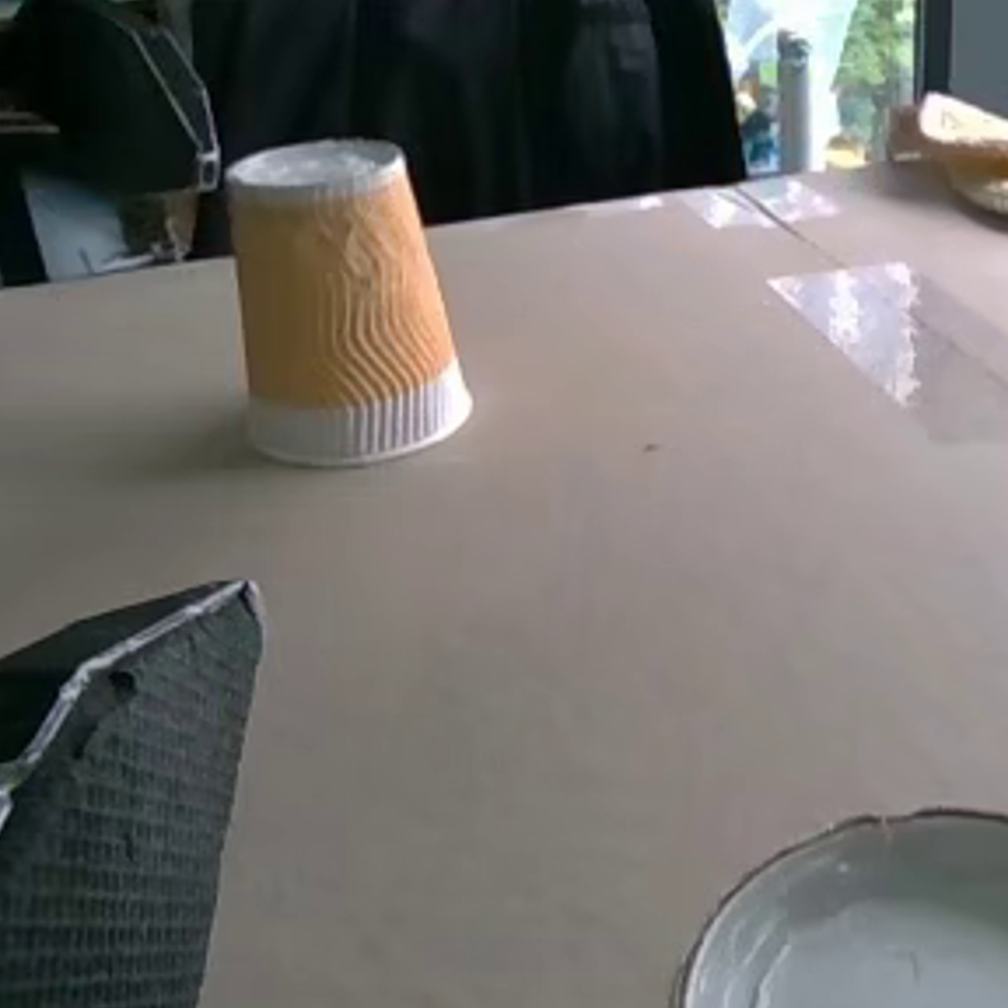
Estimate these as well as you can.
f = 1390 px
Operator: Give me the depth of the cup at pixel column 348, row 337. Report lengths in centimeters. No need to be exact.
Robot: 41 centimeters.
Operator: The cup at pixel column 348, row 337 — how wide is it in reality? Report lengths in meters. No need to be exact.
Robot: 0.06 meters.
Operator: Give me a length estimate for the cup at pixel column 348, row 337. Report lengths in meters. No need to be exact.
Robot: 0.10 meters.
